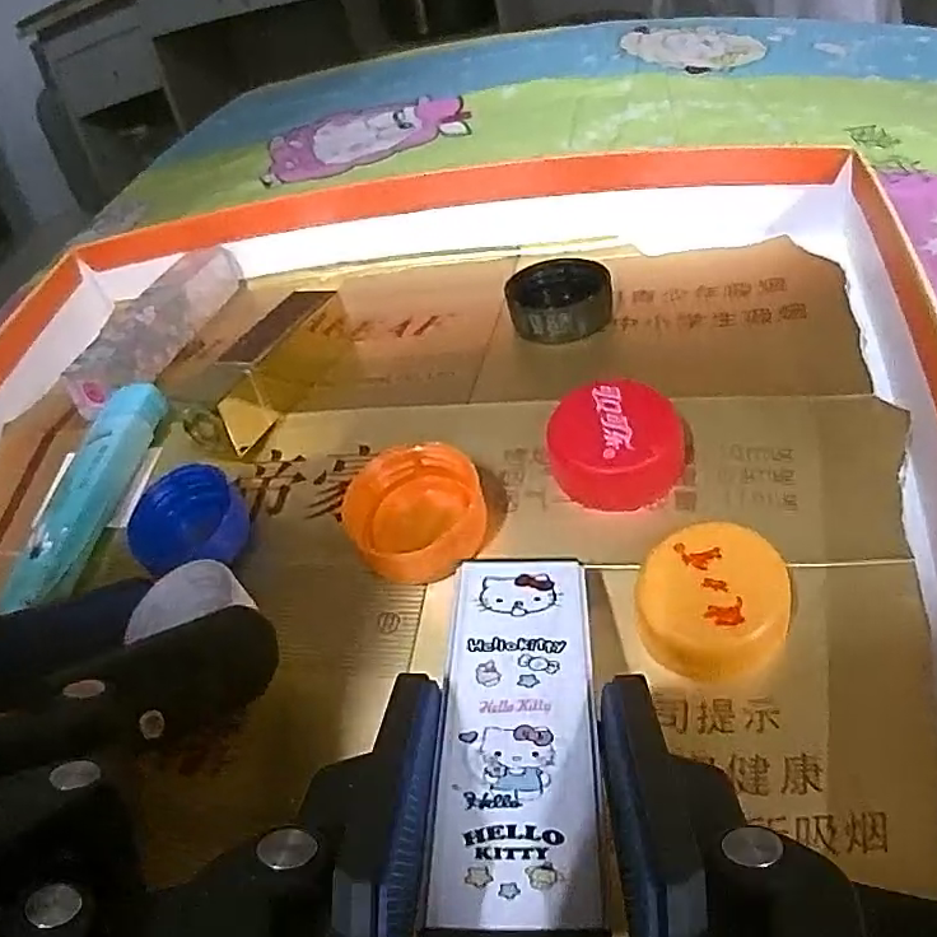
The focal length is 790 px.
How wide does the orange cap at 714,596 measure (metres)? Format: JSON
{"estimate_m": 0.029}
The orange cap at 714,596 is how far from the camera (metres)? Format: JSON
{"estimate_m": 0.139}
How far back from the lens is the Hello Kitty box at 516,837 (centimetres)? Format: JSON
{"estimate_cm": 10.4}
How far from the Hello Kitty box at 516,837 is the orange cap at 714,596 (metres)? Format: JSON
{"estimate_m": 0.058}
